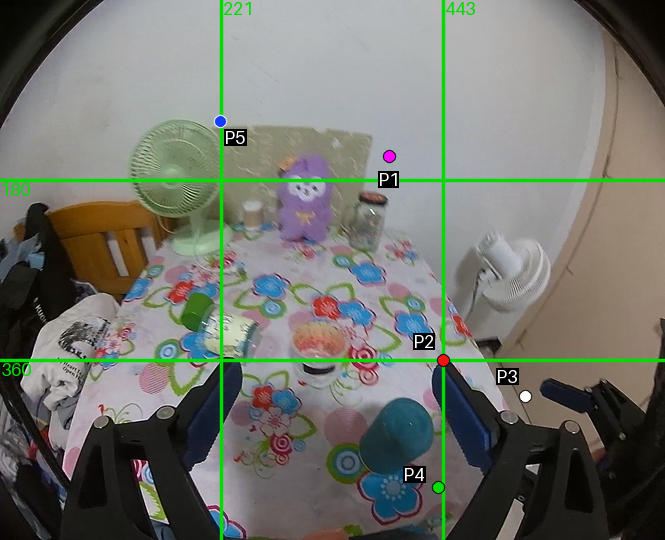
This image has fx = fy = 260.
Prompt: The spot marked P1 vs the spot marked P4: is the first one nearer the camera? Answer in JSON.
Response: {"value": false}

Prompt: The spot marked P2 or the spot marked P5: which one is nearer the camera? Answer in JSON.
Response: {"value": "spot marked P2"}

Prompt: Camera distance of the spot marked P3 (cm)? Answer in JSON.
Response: {"value_cm": 104.6}

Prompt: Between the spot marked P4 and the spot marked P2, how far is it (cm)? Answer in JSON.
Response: {"value_cm": 22.0}

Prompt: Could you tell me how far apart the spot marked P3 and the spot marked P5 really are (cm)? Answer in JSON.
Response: {"value_cm": 179.8}

